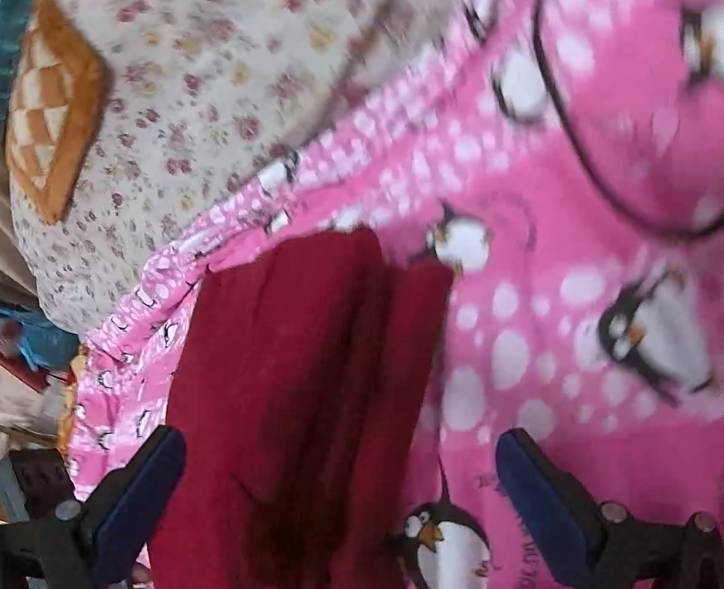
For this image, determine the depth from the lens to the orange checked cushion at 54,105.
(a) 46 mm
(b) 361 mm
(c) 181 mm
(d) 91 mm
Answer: b
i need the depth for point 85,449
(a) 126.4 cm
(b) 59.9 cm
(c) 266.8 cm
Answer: b
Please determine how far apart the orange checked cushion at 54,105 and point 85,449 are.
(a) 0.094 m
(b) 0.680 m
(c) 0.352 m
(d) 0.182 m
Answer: b
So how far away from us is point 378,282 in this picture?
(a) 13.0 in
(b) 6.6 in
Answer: b
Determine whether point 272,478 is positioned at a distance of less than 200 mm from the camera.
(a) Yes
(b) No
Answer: a
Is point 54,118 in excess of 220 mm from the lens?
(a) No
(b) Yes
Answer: b
